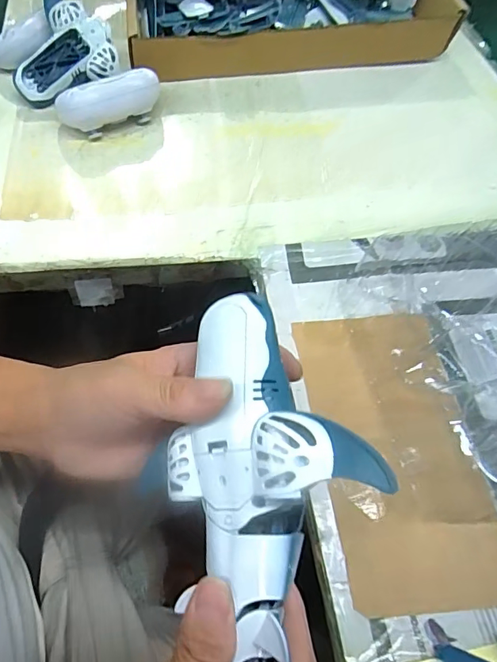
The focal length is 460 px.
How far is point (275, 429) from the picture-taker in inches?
8.75

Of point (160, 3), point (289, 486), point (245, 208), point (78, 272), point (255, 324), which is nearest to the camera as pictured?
point (289, 486)

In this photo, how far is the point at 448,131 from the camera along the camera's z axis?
0.534m

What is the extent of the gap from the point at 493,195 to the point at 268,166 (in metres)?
0.217

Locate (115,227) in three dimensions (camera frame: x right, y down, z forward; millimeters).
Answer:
(-129, -97, 413)

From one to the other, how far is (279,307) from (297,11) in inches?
15.91

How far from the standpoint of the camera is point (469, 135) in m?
0.534

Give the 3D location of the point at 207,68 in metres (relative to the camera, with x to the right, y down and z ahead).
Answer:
(-0.056, -0.315, 0.540)

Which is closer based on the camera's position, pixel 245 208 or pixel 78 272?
pixel 78 272

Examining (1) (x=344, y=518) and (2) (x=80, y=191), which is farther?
(2) (x=80, y=191)

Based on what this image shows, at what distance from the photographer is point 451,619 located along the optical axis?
31.4 cm

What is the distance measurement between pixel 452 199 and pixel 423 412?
0.227 metres

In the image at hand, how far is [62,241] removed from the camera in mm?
393

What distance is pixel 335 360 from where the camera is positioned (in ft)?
1.268

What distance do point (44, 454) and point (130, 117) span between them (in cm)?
37.8

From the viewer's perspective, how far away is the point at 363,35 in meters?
0.547

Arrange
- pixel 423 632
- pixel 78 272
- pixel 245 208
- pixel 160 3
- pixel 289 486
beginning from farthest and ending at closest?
pixel 160 3 → pixel 245 208 → pixel 78 272 → pixel 423 632 → pixel 289 486

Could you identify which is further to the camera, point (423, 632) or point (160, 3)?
point (160, 3)

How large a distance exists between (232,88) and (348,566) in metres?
0.513

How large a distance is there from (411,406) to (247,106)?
0.374 metres

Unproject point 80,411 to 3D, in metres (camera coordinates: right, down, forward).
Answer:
(-0.098, 0.046, 0.249)

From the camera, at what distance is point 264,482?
216 millimetres

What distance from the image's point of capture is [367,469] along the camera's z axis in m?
0.210
